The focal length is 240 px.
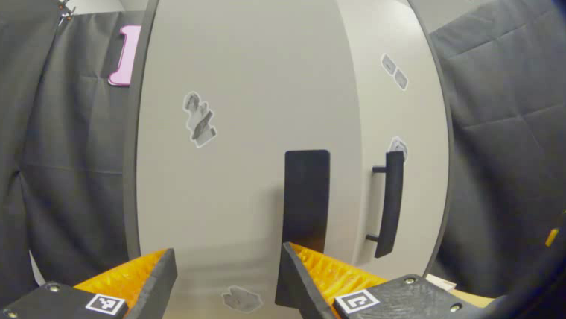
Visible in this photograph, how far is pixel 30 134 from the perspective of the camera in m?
0.507

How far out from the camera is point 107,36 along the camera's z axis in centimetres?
70.1

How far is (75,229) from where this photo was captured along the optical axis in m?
0.584

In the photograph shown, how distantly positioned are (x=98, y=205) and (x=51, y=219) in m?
0.231

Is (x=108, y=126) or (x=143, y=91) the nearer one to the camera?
(x=143, y=91)

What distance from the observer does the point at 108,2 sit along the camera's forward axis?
1.476 metres

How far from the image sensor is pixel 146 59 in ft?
0.876

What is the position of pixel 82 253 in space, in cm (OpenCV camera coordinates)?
(-69.8, 44.4, 58.8)

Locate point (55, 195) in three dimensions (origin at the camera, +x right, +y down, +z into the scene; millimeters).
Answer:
(-785, 192, 553)

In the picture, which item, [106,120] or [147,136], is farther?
[106,120]

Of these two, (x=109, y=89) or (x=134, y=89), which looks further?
(x=109, y=89)

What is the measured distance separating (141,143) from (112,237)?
2.200 feet

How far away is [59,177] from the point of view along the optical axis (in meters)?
0.567

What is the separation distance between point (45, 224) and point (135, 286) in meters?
0.915

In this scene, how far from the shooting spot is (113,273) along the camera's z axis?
0.088 m

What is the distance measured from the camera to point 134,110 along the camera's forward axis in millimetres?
263

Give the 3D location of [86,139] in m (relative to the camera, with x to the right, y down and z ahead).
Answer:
(-0.696, -0.057, 0.635)

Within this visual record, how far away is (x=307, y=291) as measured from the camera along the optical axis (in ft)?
0.316

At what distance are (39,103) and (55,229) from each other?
1.897 ft

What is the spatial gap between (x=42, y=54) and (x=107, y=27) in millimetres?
355

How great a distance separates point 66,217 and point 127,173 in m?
0.672
